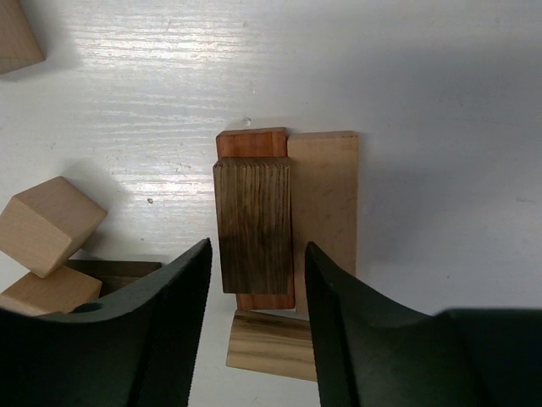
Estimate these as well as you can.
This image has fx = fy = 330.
Using the dark brown wood block at (251,186) as the anchor, say whether the short tan block at (47,220) is right or left of it in the image.
=> left
in the photo, does the short tan block at (47,220) have to go down or up to get to the long tan block at (268,343)?
=> down
Judging by the photo, is the short tan block at (47,220) more to the left or more to the right than the long tan block at (268,343)?
=> left
Starting from the long tan block at (268,343), which way in the image do you go to reach the dark brown wood block at (251,186): up or down?
=> up
Does the dark brown wood block at (251,186) have a width below 4.4 cm? Reply YES or NO.
=> YES
